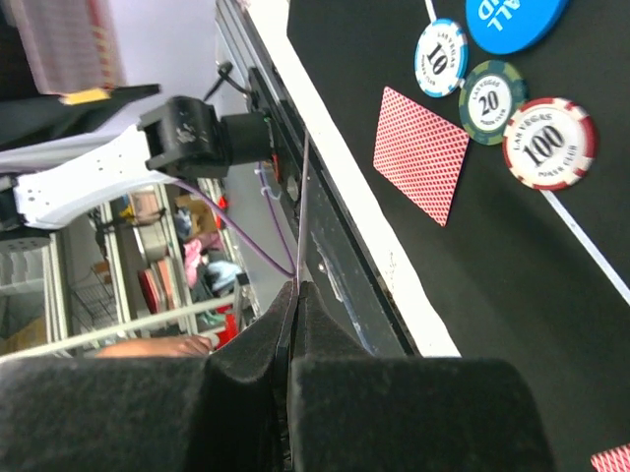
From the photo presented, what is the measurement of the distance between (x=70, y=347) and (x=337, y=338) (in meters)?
2.207

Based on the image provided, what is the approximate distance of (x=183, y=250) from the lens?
7.389 feet

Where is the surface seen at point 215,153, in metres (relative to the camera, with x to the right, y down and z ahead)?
(-0.116, -0.096, 0.435)

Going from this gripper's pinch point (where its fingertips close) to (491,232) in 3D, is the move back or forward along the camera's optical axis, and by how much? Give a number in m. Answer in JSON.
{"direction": "forward", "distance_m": 0.061}

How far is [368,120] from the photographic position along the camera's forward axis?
0.976 ft

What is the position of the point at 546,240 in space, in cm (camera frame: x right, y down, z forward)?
(10.8, 0.1, 18.1)

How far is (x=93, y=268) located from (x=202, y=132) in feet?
7.064

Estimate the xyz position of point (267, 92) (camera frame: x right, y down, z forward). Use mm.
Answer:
(-65, -187, 493)

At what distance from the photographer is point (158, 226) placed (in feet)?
7.636

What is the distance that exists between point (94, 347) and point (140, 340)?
1231 mm

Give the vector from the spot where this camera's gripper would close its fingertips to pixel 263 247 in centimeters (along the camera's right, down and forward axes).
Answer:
(-9.3, -0.4, 55.1)

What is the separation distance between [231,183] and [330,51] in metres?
0.545

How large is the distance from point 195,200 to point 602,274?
246.8 cm

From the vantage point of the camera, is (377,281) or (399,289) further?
(377,281)

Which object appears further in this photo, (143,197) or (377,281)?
(143,197)

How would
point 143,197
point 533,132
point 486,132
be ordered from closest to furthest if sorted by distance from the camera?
point 533,132
point 486,132
point 143,197

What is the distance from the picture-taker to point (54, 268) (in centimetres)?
206.1

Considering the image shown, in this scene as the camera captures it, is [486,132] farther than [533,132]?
Yes

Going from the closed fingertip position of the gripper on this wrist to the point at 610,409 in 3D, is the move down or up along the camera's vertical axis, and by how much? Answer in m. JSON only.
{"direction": "down", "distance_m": 0.057}

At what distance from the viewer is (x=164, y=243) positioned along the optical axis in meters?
2.294

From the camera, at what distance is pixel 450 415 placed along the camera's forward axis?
0.030m

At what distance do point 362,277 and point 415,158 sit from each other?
0.492ft

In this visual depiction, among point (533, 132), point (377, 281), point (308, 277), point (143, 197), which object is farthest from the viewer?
point (143, 197)

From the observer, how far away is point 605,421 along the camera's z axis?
17.4cm

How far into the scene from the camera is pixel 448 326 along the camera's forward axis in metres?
0.264

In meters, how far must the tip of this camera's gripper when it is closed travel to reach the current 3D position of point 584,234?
0.123

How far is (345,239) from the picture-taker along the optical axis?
387mm
